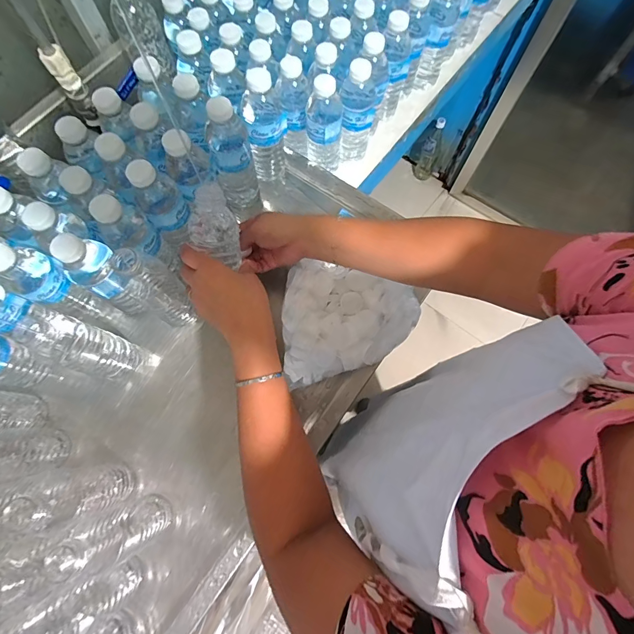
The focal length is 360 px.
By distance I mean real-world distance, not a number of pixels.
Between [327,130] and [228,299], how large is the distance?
1.117ft

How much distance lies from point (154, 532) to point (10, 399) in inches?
10.20

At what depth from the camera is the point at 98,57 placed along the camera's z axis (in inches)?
22.97

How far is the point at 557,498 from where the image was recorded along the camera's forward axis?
183 mm

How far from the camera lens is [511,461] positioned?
21.6 cm

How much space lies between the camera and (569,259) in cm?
28.7

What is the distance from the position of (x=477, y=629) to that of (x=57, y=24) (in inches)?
32.06

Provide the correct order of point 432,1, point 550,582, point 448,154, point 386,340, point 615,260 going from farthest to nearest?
point 448,154 > point 432,1 > point 386,340 > point 615,260 > point 550,582

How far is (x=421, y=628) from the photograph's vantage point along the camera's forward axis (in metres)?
0.200

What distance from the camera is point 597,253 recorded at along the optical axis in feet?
0.893

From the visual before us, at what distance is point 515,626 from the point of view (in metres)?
0.159

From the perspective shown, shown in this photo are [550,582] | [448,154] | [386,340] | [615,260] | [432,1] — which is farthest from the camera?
[448,154]

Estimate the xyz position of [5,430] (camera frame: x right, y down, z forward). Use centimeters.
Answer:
(-38.8, 14.1, 44.7)

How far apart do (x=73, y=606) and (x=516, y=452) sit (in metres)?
0.517

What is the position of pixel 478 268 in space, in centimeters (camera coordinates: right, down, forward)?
(16.4, -4.9, 36.3)

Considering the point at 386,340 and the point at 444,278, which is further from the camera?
the point at 386,340

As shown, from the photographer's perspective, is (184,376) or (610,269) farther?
(184,376)

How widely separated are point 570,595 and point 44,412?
601 mm

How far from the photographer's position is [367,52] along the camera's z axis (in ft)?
1.752

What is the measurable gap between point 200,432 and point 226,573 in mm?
174

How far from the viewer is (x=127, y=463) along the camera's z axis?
486mm

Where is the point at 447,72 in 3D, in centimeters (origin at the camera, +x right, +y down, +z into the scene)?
(27.4, -51.1, 75.0)

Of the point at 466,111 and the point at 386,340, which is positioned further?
the point at 466,111
